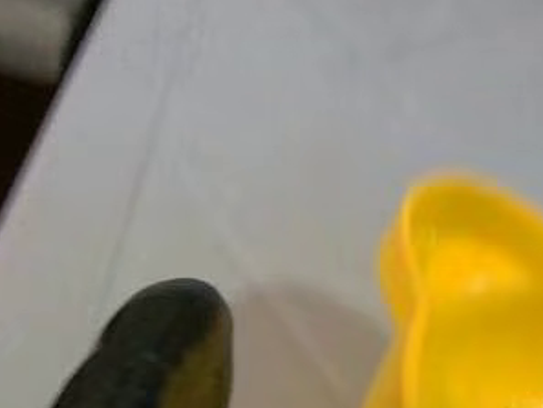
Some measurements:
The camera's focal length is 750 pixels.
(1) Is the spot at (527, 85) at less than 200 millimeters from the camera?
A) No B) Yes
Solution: A) No
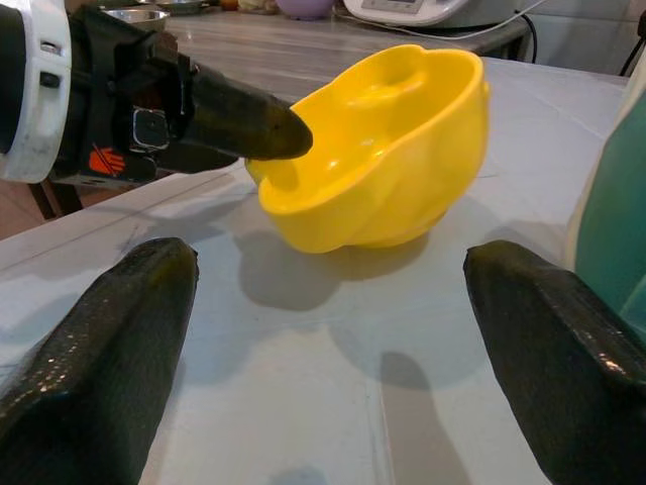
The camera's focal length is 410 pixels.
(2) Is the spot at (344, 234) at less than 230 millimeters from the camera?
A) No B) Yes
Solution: B) Yes
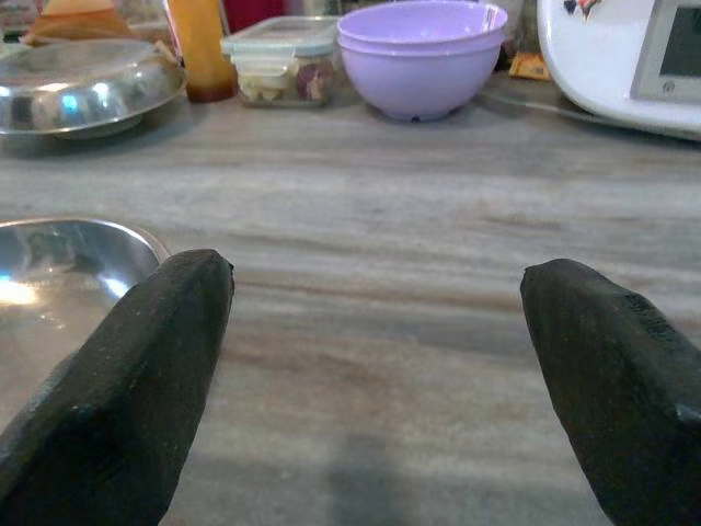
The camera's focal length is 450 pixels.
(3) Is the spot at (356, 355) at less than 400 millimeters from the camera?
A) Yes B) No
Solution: A) Yes
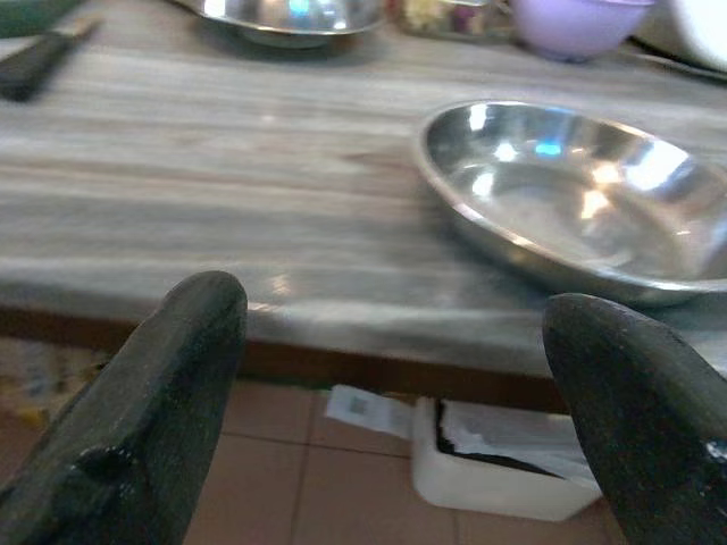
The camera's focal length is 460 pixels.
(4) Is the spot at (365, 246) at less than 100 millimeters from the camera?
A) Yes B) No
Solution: B) No
